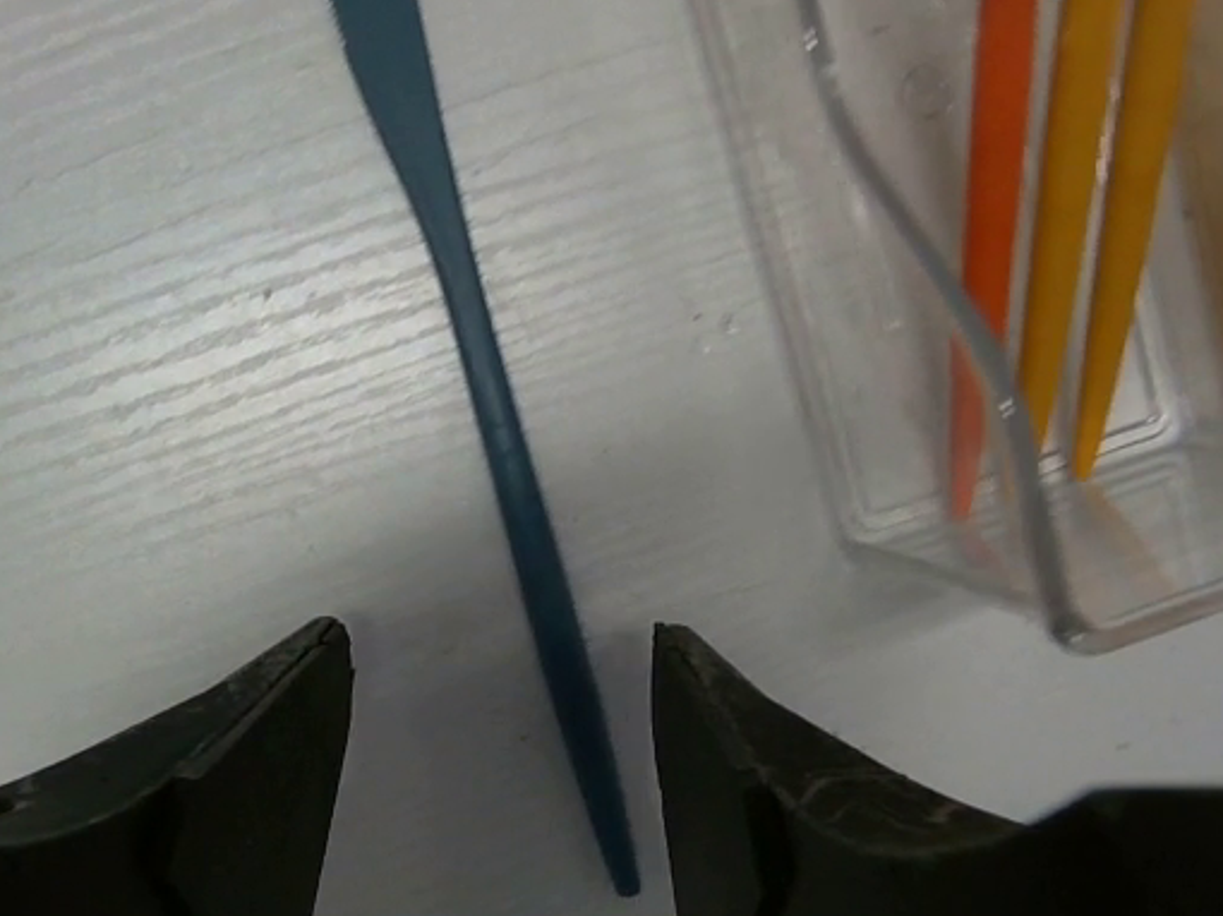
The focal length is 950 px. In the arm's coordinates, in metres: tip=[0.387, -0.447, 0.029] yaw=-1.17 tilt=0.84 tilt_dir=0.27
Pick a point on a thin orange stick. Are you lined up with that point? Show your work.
Thin orange stick: at (1005, 121)
Where the gripper would land if lowered straight down: (487, 627)
Offset right in the image ≈ 0.073 m
Offset up in the image ≈ 0.079 m
Image right, in the arm's axes = (cos(yaw), sin(yaw)) = (cos(-1.17), sin(-1.17)) = (0.390, -0.921)
Image up, in the arm's axes = (-sin(yaw), cos(yaw)) = (0.921, 0.390)
Move = offset right * image right + offset up * image up = 0.073 * (0.390, -0.921) + 0.079 * (0.921, 0.390) = (0.101, -0.036) m
Goal = tip + move = (0.387, -0.447) + (0.101, -0.036) = (0.488, -0.483) m
Distance to move = sqrt(0.101^2 + (-0.036)^2) = 0.107 m
Lined up (within 0.02 m)? 0.107 >= 0.02, so no
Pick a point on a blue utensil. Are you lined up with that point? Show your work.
Blue utensil: at (382, 3)
Where the gripper would land if lowered straight down: (487, 627)
Offset right in the image ≈ -0.018 m
Offset up in the image ≈ 0.105 m
Image right, in the arm's axes = (cos(yaw), sin(yaw)) = (cos(-1.17), sin(-1.17)) = (0.390, -0.921)
Image up, in the arm's axes = (-sin(yaw), cos(yaw)) = (0.921, 0.390)
Move = offset right * image right + offset up * image up = -0.018 * (0.390, -0.921) + 0.105 * (0.921, 0.390) = (0.090, 0.058) m
Goal = tip + move = (0.387, -0.447) + (0.090, 0.058) = (0.477, -0.389) m
Distance to move = sqrt(0.090^2 + 0.058^2) = 0.107 m
Lined up (within 0.02 m)? 0.107 >= 0.02, so no
